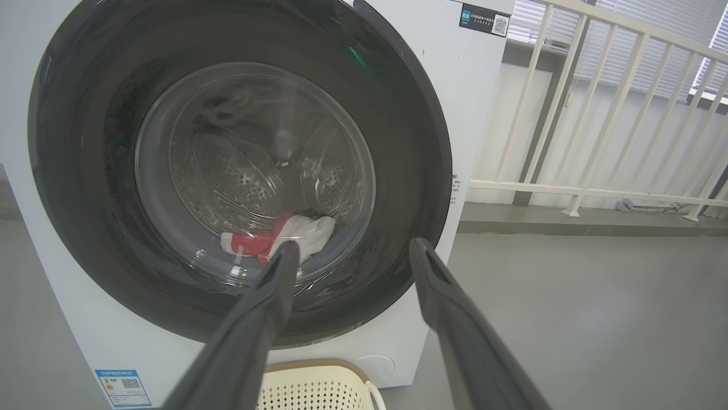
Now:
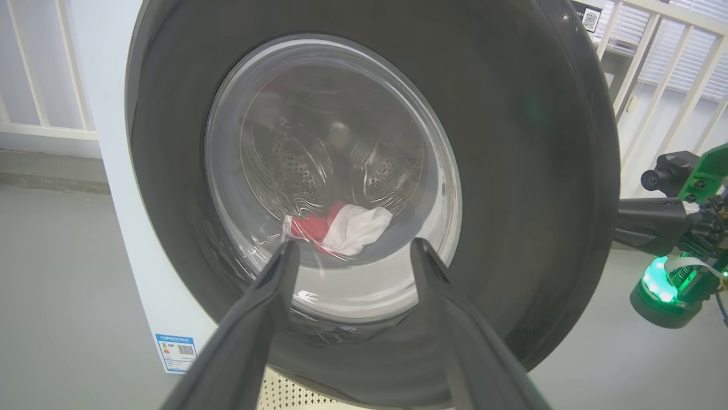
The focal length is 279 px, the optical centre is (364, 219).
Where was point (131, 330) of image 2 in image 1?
[74, 367]
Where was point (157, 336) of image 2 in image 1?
[97, 372]
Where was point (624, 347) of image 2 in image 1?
[576, 327]
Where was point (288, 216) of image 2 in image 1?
[226, 234]
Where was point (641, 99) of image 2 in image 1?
[577, 94]
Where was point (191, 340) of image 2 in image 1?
[134, 373]
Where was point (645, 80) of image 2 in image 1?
[580, 76]
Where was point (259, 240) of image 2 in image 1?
[197, 260]
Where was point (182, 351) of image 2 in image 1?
[127, 385]
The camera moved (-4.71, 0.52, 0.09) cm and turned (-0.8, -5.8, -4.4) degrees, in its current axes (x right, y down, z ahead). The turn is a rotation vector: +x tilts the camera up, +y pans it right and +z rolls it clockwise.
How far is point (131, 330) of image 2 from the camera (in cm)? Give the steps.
In image 1: (74, 367)
Lens distortion: too large to triangulate
Depth ~ 65.9 cm
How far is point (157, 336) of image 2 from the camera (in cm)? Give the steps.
In image 1: (97, 372)
Lens distortion: too large to triangulate
Depth ~ 50.0 cm
